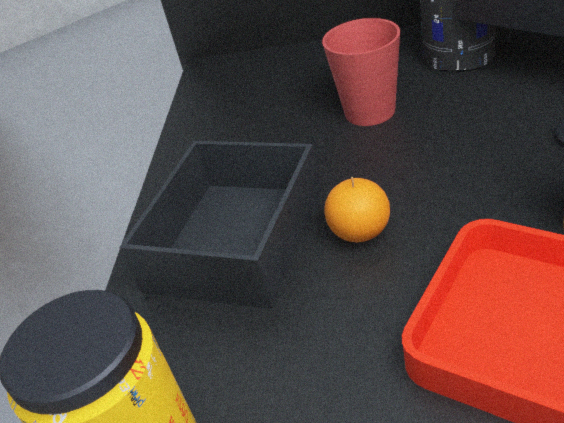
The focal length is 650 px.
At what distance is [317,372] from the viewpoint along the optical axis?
50.4 centimetres

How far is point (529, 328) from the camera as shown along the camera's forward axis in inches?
19.46

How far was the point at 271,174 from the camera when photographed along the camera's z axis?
677 mm

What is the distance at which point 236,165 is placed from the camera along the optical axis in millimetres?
684

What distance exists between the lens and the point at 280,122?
2.606 ft

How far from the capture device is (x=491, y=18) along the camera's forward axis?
2.348 feet

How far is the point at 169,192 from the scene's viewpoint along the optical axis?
25.11 inches

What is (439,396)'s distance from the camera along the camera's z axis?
0.47 m

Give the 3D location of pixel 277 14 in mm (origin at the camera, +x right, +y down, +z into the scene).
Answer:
(-6, -281, 928)

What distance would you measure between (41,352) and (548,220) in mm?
437

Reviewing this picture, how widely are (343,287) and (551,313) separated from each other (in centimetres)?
16.9

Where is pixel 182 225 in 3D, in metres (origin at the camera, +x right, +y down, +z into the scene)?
(-0.102, 0.015, 0.666)
